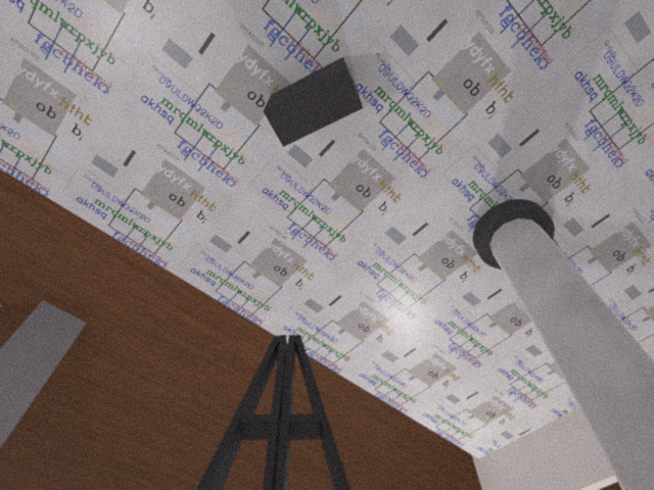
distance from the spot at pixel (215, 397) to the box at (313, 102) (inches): 65
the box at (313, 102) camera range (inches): 14
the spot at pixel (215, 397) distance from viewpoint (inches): 69
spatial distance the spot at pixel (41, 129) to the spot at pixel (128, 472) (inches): 86
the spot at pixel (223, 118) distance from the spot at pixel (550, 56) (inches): 13
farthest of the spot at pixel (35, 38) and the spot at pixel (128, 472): spot at pixel (128, 472)
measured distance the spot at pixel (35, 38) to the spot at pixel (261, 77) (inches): 8
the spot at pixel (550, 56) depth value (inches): 16
